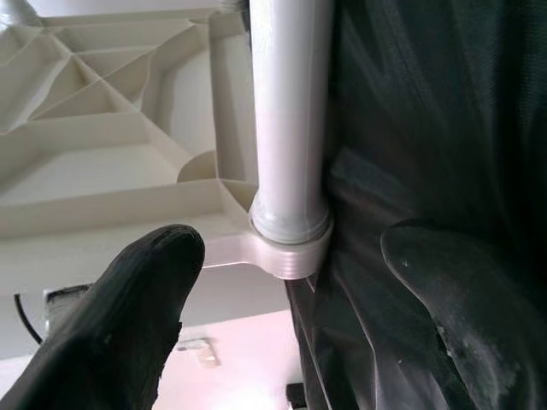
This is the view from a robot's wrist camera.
The surface at [123, 299] lies at roughly 6 centimetres from the camera.
The distance from the camera to the surface at [130, 377] comes out to 6 centimetres.
Measured from the camera, the surface at [476, 348] is 6 centimetres away.
The actual distance between the surface at [409, 119] and the surface at [538, 149] is close to 3 centimetres.
